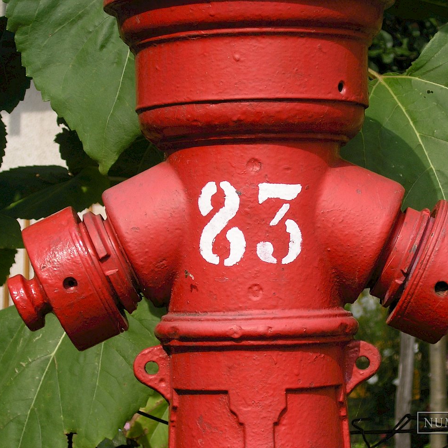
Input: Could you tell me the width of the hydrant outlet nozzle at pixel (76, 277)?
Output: approximately 4.4 inches
